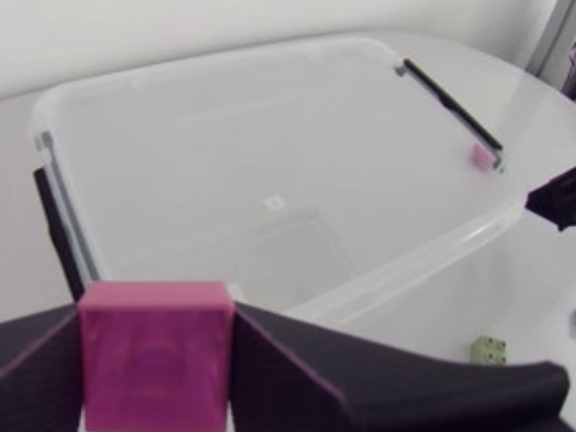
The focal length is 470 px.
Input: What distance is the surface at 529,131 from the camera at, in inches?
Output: approximately 28.3 in
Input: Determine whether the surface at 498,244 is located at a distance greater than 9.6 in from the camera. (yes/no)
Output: yes
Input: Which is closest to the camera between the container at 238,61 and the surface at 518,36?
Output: the container at 238,61
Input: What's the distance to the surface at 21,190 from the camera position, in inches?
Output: approximately 15.8 in
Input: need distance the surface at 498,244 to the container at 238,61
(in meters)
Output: approximately 0.382 m
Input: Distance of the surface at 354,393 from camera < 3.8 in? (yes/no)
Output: yes
